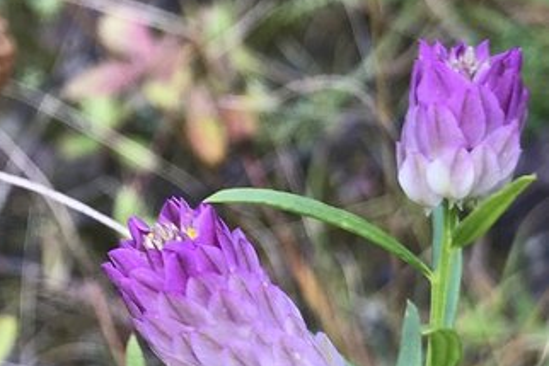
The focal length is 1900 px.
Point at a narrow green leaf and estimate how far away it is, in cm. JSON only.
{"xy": [324, 217], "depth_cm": 16.1}
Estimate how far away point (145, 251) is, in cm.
14.3
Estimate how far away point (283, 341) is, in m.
0.144
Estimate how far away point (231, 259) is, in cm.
14.4
